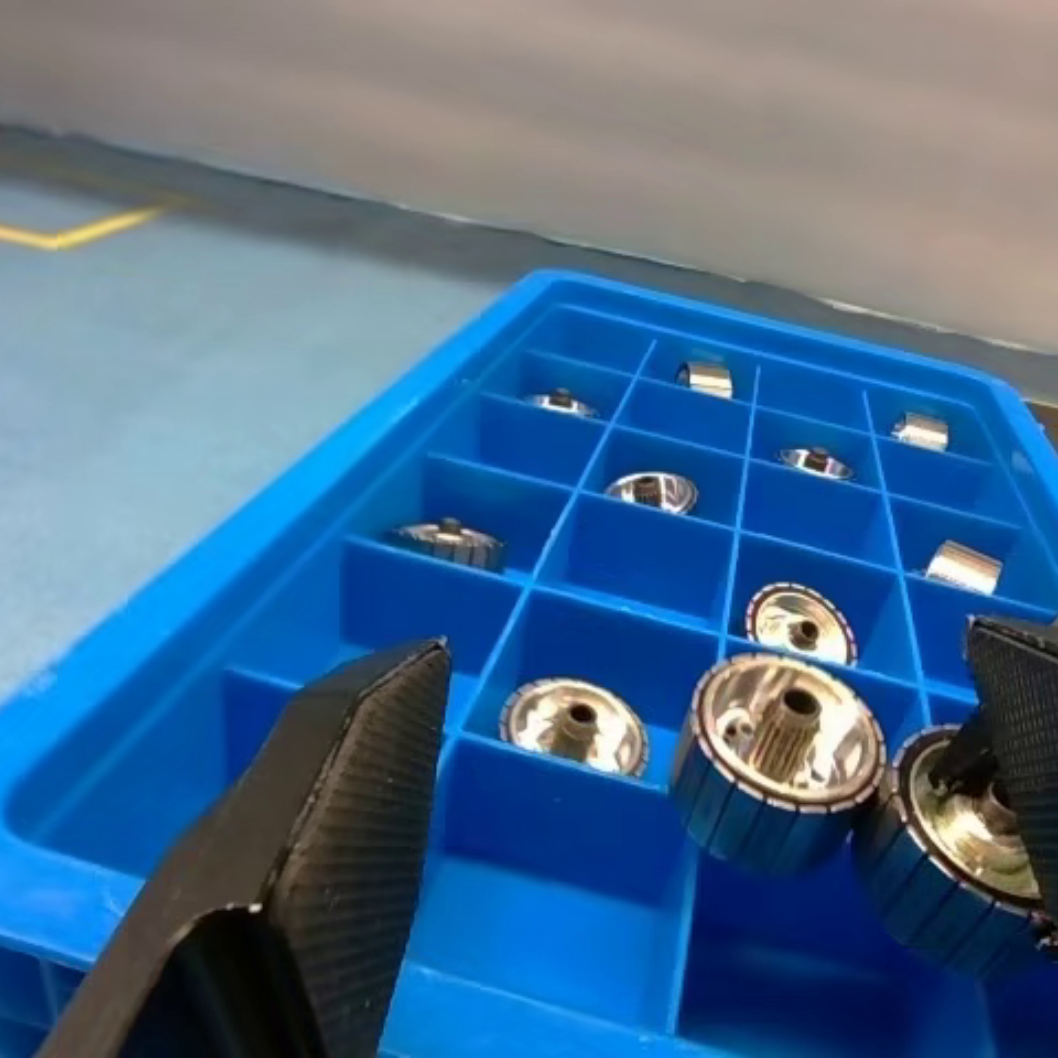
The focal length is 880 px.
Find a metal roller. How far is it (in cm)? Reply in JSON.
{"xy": [781, 750], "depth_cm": 14.7}
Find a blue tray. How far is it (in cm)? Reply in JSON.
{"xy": [580, 931], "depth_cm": 18.2}
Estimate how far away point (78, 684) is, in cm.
12.7
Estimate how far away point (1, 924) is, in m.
0.10
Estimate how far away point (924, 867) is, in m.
0.13
